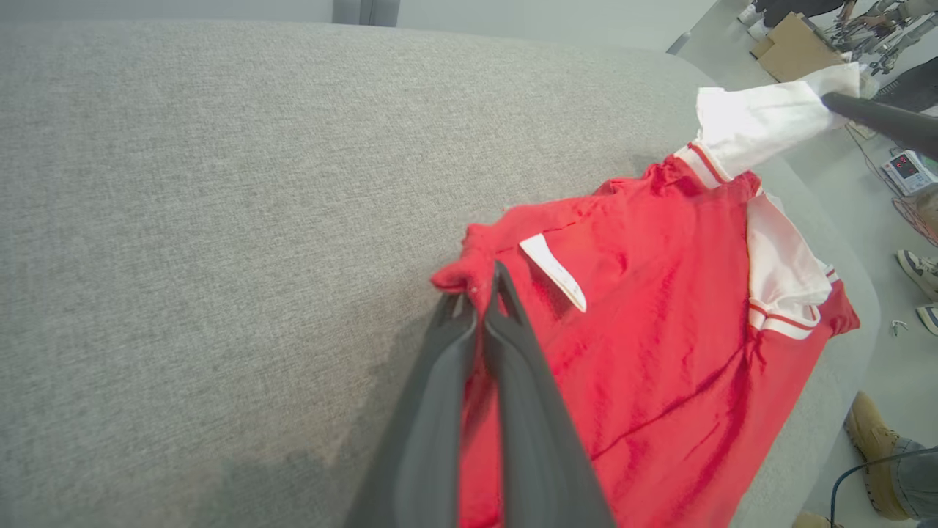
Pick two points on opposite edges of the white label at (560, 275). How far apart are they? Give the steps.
True size ≈ 5.0 cm
Endpoints: (530, 238), (586, 308)
Apparent size = √((586 − 530)² + (308 − 238)²) = 90 px
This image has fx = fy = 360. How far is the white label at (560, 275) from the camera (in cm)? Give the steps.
Depth = focal length × true size / apparent size = 360 × 5.0 / 90 = 20.0 cm
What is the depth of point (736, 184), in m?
0.315
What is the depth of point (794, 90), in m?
0.248
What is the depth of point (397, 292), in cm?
17.6
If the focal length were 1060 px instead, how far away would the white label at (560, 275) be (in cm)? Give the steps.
Depth = focal length × true size / apparent size = 1060 × 5.0 / 90 = 58.9 cm
